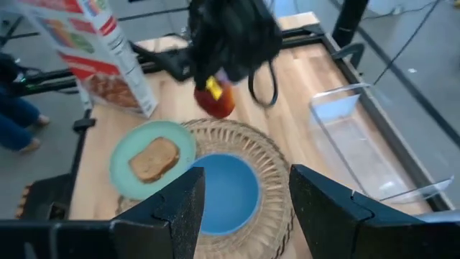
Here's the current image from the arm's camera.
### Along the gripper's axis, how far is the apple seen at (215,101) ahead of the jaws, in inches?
12.9 in

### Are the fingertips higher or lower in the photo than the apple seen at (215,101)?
lower

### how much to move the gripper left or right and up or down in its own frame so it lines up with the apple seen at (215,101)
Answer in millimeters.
35 mm left / 44 mm down

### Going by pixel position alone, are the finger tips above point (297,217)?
yes

